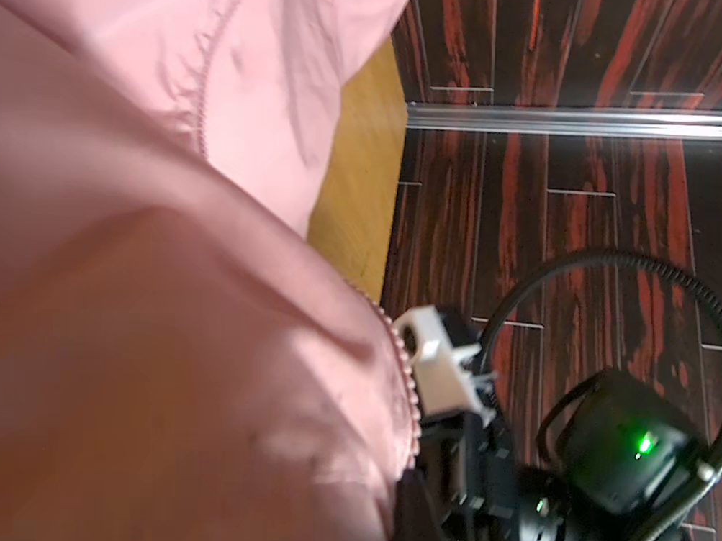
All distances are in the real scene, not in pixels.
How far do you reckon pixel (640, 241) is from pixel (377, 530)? 832 millimetres
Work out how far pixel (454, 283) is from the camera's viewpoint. 816 millimetres
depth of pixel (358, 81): 562 millimetres
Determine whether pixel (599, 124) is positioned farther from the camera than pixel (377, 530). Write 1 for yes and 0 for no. 1
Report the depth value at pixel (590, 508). 293 millimetres
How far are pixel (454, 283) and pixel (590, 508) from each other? 535 millimetres
